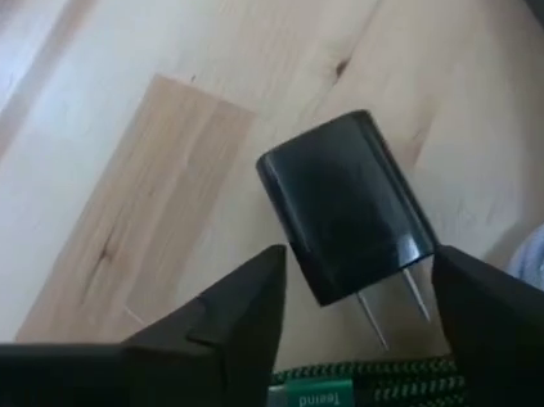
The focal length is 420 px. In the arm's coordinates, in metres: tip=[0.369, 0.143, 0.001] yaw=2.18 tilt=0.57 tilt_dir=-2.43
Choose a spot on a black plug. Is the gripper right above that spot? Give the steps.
Black plug: at (346, 206)
Going straight down, the gripper lands at: (362, 261)
Gap right in the picture ≈ -0.003 m
Gap up in the picture ≈ 0.013 m
Picture right, in the arm's axes = (cos(yaw), sin(yaw)) = (cos(2.18), sin(2.18)) = (-0.572, 0.820)
Picture up, in the arm's axes = (-sin(yaw), cos(yaw)) = (-0.820, -0.572)
Move = gap right × picture right + gap up × picture up = -0.003 × (-0.572, 0.820) + 0.013 × (-0.820, -0.572) = (-0.009, -0.010) m
New position = tip + move = (0.369, 0.143) + (-0.009, -0.010) = (0.360, 0.133) m
Distance to move = √((-0.009)² + (-0.010)²) = 0.013 m
Lined up (within 0.02 m)? 0.013 < 0.02, so yes
